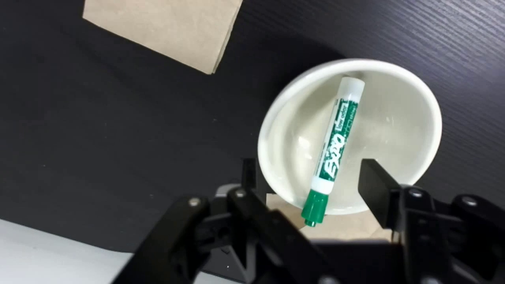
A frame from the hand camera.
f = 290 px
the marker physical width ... 0.015 m.
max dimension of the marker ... 0.114 m.
